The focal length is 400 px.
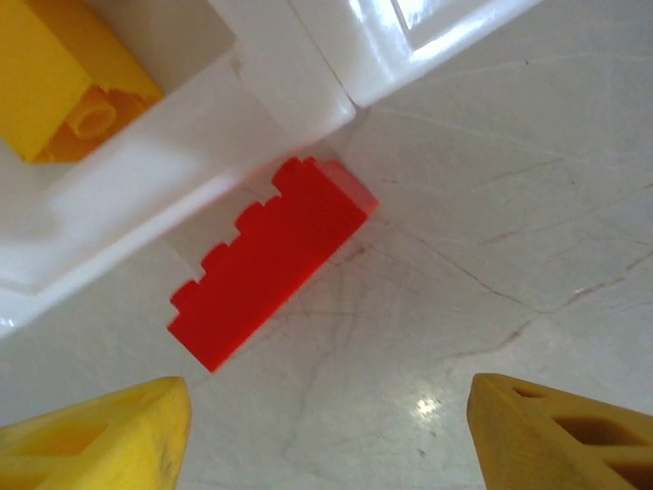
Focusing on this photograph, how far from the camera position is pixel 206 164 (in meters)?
0.091

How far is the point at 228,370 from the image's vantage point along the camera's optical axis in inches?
5.89

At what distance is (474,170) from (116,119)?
10.5 cm

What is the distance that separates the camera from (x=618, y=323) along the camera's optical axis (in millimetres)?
116

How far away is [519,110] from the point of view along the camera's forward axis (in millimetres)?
109

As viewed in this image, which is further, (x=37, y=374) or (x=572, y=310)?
(x=37, y=374)

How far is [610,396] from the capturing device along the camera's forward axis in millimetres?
121

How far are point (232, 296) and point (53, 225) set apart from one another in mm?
46

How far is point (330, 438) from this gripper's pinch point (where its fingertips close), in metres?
0.065

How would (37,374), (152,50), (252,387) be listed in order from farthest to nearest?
(37,374) > (252,387) > (152,50)

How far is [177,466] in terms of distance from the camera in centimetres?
8.6

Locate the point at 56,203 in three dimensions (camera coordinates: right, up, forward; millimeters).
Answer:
(-62, 10, 93)

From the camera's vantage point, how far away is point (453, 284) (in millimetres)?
124

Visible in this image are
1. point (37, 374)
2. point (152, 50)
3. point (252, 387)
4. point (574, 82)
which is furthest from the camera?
point (37, 374)

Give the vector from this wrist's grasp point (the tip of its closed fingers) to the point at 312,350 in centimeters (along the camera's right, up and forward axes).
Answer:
(-0.5, -0.1, 4.7)

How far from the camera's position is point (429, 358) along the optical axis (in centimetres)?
13.1

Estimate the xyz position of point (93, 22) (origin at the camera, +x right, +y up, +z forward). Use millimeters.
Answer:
(-69, 67, 120)

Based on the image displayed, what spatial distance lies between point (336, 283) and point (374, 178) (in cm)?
3.6

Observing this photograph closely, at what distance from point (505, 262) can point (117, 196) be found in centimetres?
10.7

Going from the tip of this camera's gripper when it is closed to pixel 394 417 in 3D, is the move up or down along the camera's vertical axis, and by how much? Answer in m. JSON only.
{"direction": "down", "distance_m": 0.024}

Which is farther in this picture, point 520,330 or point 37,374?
point 37,374

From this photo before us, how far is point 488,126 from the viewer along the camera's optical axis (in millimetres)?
111

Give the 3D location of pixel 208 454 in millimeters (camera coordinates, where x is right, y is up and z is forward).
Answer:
(-46, -84, 161)

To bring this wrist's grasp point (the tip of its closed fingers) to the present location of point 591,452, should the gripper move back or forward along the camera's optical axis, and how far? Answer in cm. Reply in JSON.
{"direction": "back", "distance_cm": 3.4}

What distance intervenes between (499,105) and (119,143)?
97 millimetres

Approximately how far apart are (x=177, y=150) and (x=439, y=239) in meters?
0.078

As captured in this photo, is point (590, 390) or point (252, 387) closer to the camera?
point (590, 390)
